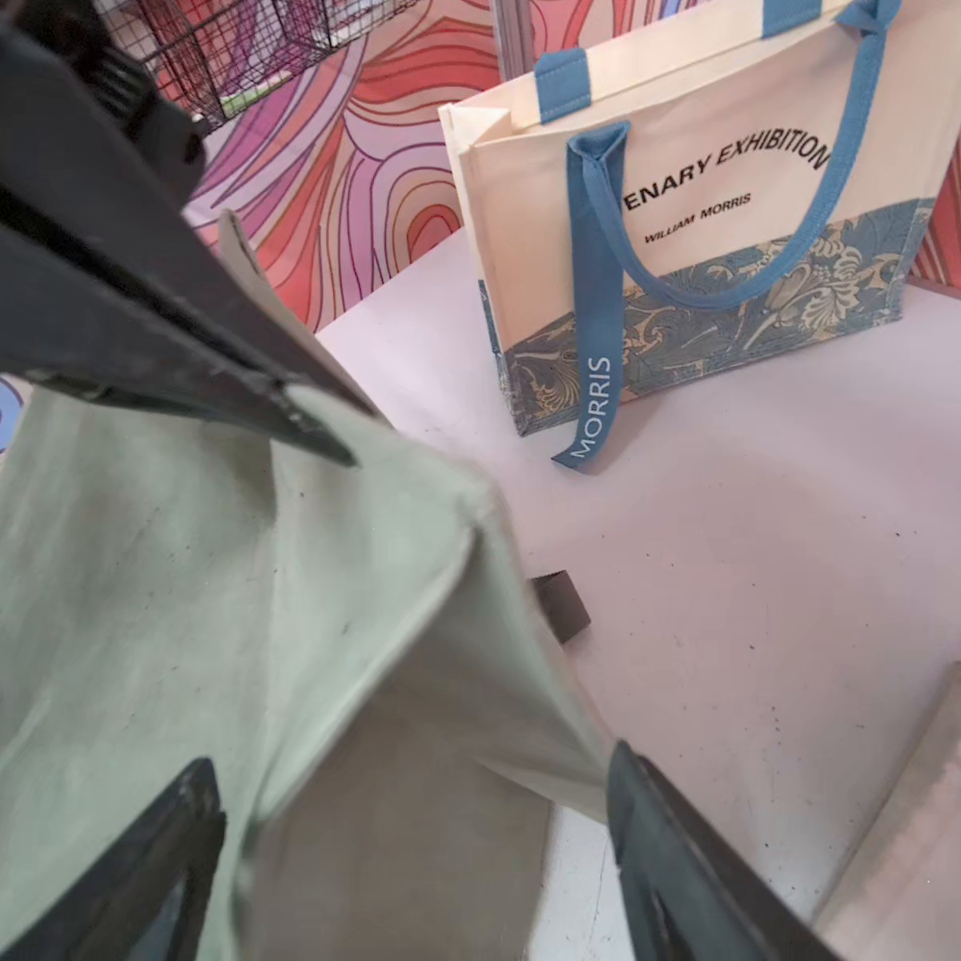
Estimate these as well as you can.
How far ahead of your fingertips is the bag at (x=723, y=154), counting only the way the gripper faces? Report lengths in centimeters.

37.8 centimeters.

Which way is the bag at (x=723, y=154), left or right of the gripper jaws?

Right.

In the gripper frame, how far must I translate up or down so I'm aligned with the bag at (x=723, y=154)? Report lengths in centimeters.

11.0 centimeters up.

